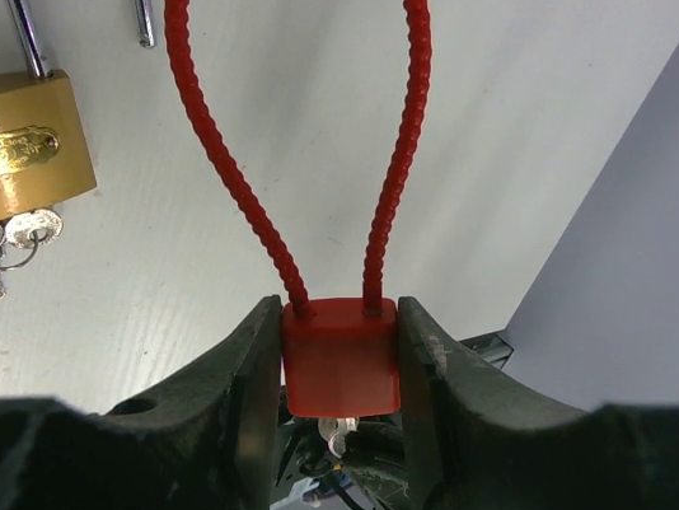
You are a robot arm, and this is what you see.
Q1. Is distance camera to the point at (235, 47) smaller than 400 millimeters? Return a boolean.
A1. True

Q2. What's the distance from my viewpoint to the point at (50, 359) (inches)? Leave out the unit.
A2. 9.5

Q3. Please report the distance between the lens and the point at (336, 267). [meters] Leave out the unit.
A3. 0.346

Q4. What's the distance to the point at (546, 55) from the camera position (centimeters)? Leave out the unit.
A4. 36.3

